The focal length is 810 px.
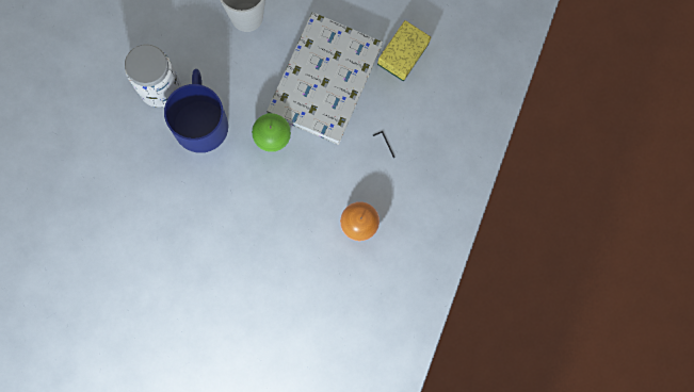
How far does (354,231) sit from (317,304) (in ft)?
0.451

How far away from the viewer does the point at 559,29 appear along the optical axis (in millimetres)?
2239

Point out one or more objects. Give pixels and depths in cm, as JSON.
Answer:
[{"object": "jar", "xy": [151, 75], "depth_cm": 125.9}, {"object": "book", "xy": [325, 78], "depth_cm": 137.3}, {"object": "sponge", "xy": [404, 50], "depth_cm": 138.1}]

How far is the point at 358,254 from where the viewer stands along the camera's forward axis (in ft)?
4.423

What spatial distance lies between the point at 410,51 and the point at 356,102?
12.7cm

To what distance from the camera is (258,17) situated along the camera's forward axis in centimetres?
135.4

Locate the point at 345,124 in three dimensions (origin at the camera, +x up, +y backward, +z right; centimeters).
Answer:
(12.0, -136.0, -0.2)

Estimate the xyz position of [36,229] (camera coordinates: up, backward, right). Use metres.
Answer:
(-0.054, -1.331, -0.499)

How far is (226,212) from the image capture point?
1350mm

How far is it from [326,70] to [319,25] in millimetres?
82

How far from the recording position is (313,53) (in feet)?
4.525

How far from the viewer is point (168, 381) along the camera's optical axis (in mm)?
1298

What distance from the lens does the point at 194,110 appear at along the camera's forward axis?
4.508ft

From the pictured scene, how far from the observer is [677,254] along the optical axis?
214.2cm

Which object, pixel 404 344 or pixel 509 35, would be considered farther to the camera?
pixel 509 35

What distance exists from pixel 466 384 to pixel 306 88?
102.5 centimetres
